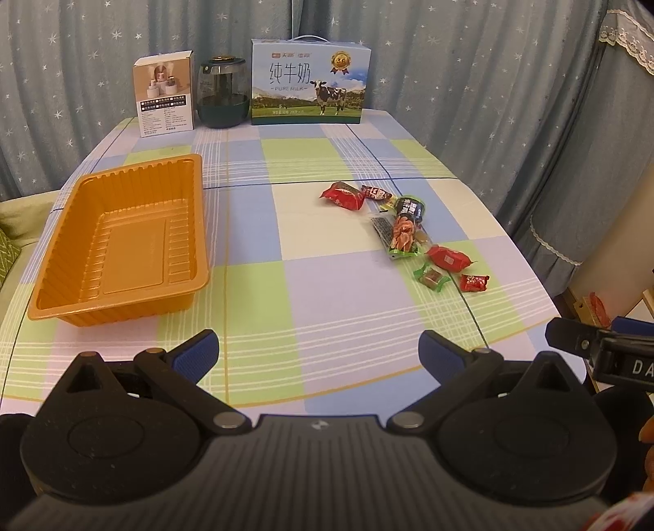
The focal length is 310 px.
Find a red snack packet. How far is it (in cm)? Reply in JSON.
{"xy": [346, 196], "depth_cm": 45.7}
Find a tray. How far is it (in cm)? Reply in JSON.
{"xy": [126, 253], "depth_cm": 35.9}
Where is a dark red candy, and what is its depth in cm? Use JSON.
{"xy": [469, 282], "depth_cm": 36.7}
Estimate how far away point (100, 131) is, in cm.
74.8
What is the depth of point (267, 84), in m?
0.608
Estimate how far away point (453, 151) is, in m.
1.171
